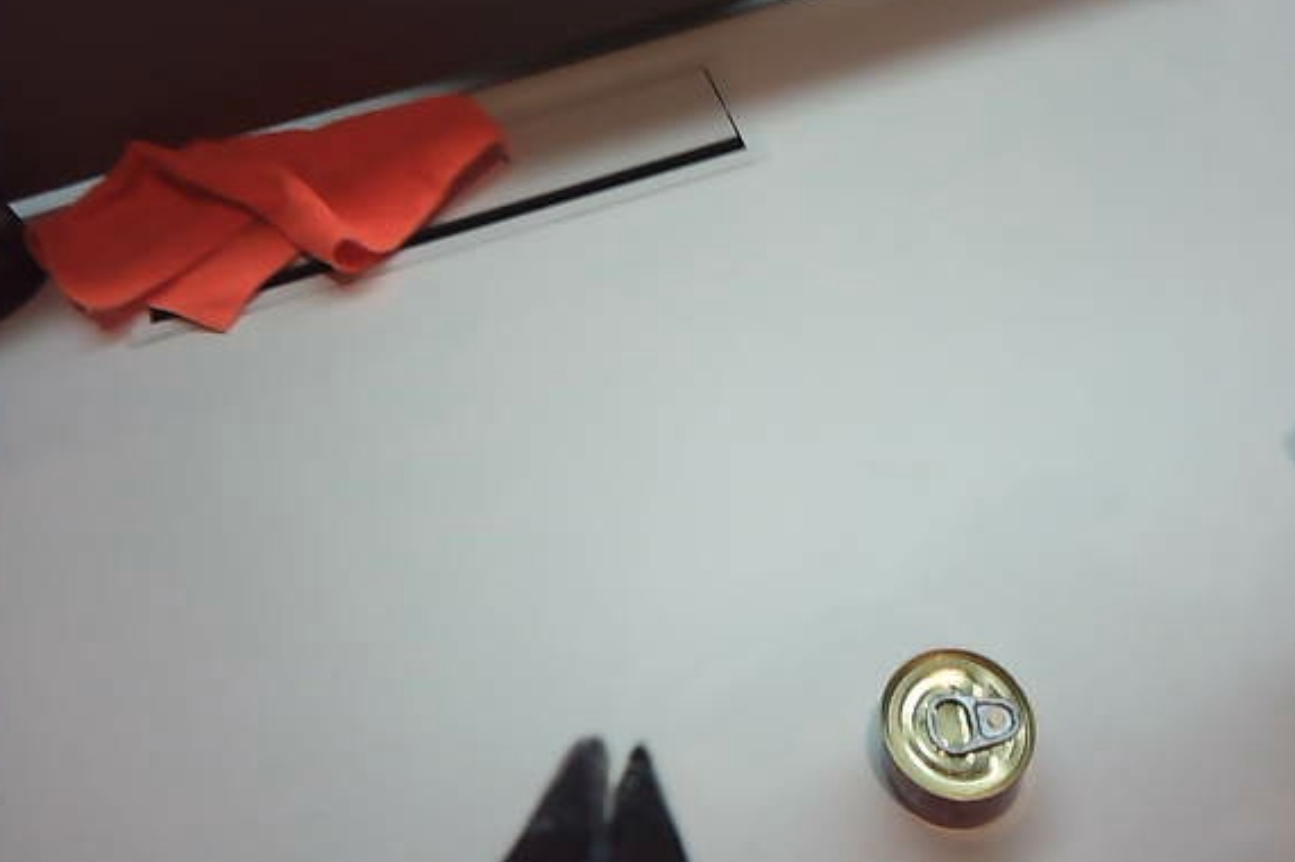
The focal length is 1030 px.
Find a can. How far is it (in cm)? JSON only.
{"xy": [958, 722], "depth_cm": 34.1}
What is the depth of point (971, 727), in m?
0.339
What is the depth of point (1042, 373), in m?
0.511
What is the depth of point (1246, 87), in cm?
62.2
